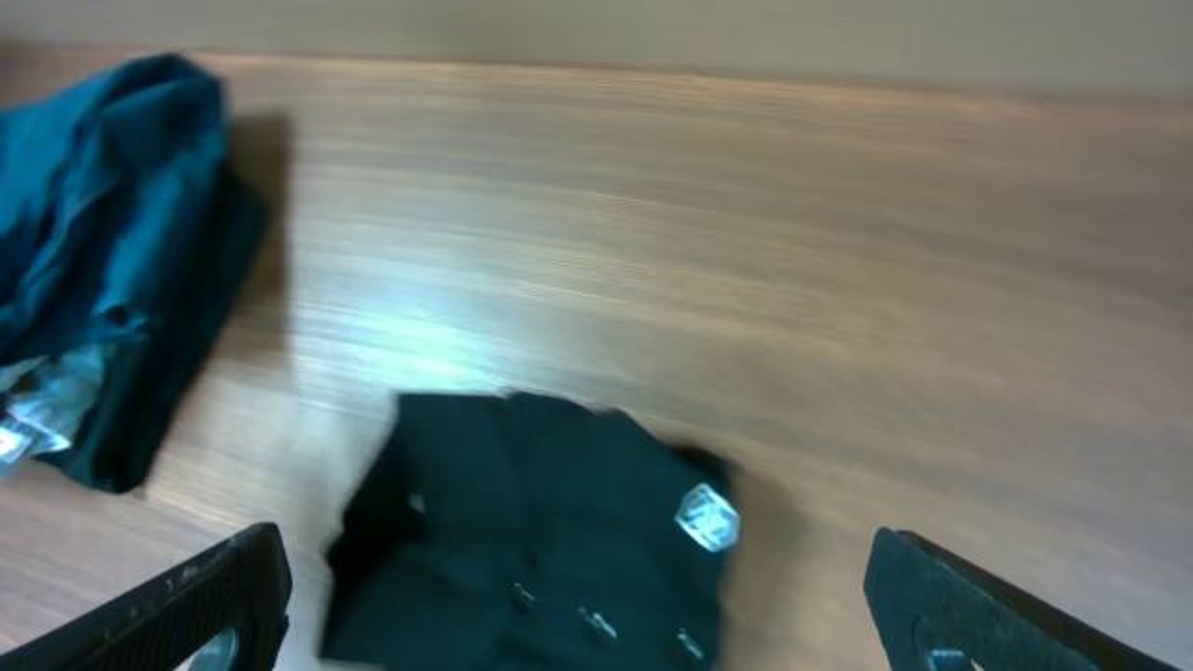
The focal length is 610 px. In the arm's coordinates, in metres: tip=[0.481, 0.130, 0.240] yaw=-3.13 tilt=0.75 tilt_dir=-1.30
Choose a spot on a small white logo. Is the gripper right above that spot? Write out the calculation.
Small white logo: pixel (705, 515)
Going straight down, the gripper lands at: (688, 530)
Gap right in the picture ≈ 0.008 m
Gap up in the picture ≈ 0.006 m
Picture right, in the arm's axes = (cos(yaw), sin(yaw)) = (cos(-3.13), sin(-3.13)) = (-1.000, -0.012)
Picture up, in the arm's axes = (-sin(yaw), cos(yaw)) = (0.012, -1.000)
Move = gap right * picture right + gap up * picture up = 0.008 * (-1.000, -0.012) + 0.006 * (0.012, -1.000) = (-0.008, -0.006) m
Target = tip + move = (0.481, 0.130) + (-0.008, -0.006) = (0.473, 0.124) m
Distance to move = sqrt((-0.008)^2 + (-0.006)^2) = 0.010 m
Lined up (within 0.02 m)? 0.010 < 0.02, so yes
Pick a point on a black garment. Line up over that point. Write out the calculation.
Black garment: pixel (515, 560)
Going straight down, the gripper lands at: (688, 530)
Gap right in the picture ≈ -0.081 m
Gap up in the picture ≈ -0.015 m
Picture right, in the arm's axes = (cos(yaw), sin(yaw)) = (cos(-3.13), sin(-3.13)) = (-1.000, -0.012)
Picture up, in the arm's axes = (-sin(yaw), cos(yaw)) = (0.012, -1.000)
Move = gap right * picture right + gap up * picture up = -0.081 * (-1.000, -0.012) + (-0.015) * (0.012, -1.000) = (0.081, 0.016) m
Target = tip + move = (0.481, 0.130) + (0.081, 0.016) = (0.562, 0.146) m
Distance to move = sqrt(0.081^2 + 0.016^2) = 0.083 m
Lined up to begin with (within 0.02 m)? 0.083 >= 0.02, so no
